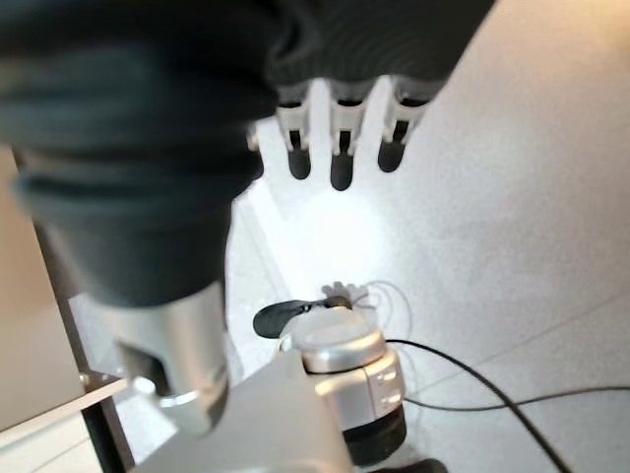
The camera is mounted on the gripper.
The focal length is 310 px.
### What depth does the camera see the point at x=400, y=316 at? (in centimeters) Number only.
60.1

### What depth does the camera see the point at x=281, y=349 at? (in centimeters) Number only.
32.8

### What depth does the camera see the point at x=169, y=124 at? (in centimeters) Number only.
5.1

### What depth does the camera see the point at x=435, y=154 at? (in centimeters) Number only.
61.2

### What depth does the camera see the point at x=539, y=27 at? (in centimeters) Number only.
60.0

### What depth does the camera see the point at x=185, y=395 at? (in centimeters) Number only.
8.5

